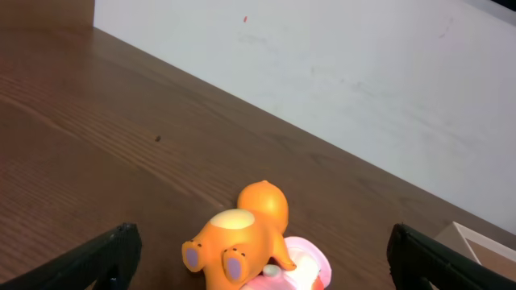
**Question:** Along the direction of approach, how far does the pink-white toy lie ahead of the tips? (Unit: cm) Tell me briefly.
**Answer:** Around 8.8 cm to go.

**Question:** do i go right to grab the pink-white toy?
**Answer:** Yes

**Question:** In camera terms, does the TCP go up or down to point at the pink-white toy? Tell me briefly.
**Answer:** In the picture, down.

